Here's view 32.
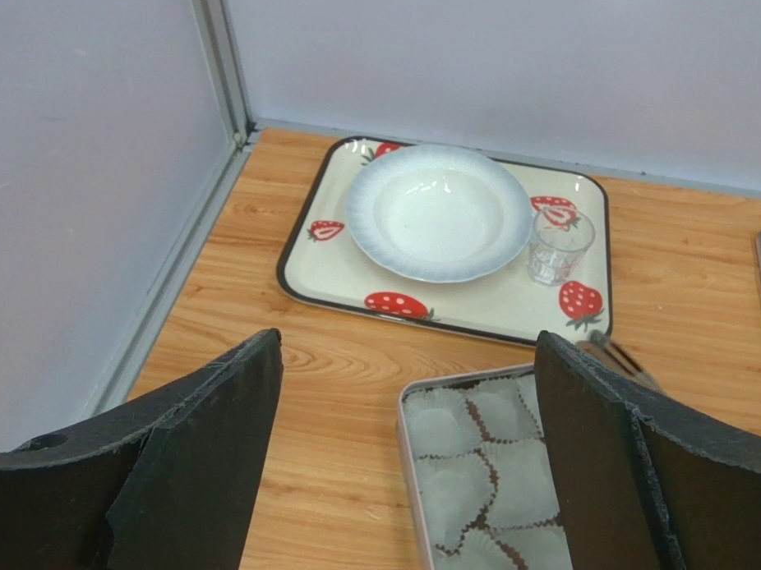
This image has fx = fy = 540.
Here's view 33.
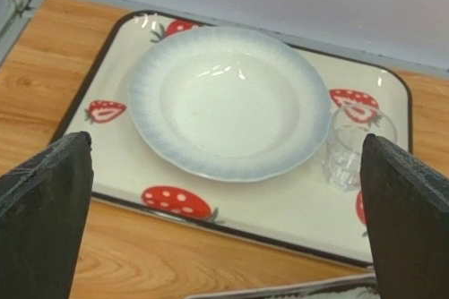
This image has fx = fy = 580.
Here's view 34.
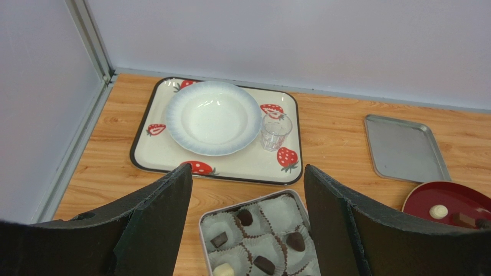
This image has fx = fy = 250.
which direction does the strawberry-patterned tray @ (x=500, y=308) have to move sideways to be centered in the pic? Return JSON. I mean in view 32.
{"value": "left"}
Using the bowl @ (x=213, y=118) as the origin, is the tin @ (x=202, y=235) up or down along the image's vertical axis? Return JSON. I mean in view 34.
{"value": "down"}
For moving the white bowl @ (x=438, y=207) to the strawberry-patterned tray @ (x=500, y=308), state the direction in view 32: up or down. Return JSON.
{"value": "down"}
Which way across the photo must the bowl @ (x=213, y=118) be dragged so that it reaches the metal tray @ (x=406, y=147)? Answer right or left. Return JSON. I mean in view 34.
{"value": "right"}
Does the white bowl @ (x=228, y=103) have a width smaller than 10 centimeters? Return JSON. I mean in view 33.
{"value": false}
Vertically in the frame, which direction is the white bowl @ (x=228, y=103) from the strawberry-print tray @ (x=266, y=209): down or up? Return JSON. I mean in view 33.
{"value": "up"}
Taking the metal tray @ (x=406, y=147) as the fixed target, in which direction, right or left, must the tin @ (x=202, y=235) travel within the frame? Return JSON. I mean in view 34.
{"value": "right"}
